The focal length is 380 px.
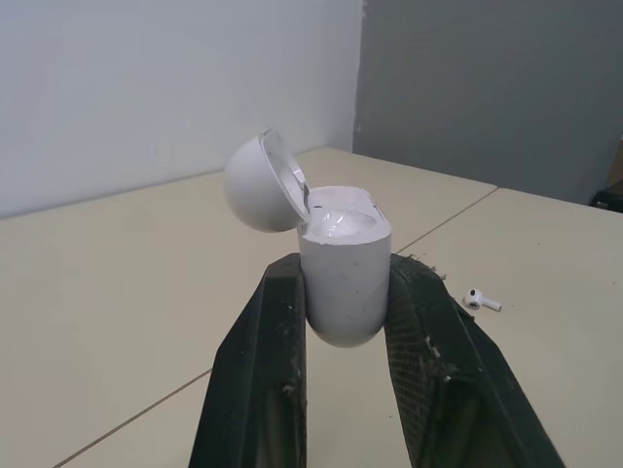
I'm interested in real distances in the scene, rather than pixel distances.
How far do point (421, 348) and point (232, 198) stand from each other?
4.6 cm

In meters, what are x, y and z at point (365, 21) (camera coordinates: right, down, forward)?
(0.117, -0.472, 0.837)

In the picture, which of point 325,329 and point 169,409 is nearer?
point 325,329

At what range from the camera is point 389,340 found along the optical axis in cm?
8.3

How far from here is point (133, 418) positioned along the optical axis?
22.8 cm

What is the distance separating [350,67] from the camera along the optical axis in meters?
0.861

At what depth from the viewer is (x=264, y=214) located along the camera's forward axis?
79 millimetres

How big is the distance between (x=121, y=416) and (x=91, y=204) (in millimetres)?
383

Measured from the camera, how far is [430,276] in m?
0.078

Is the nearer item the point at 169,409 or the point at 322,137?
the point at 169,409

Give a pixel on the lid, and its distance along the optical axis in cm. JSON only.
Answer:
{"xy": [262, 183], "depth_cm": 7.5}

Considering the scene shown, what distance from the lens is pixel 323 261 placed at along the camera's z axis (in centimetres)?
7.7

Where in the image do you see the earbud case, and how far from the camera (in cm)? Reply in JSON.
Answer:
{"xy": [343, 272], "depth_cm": 7.7}

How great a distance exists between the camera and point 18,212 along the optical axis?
1.619 feet

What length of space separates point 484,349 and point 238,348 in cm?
4.1

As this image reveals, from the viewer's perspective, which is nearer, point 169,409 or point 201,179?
point 169,409

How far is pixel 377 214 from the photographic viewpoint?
83mm

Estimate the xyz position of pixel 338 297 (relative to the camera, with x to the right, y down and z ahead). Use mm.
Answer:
(5, 13, 79)
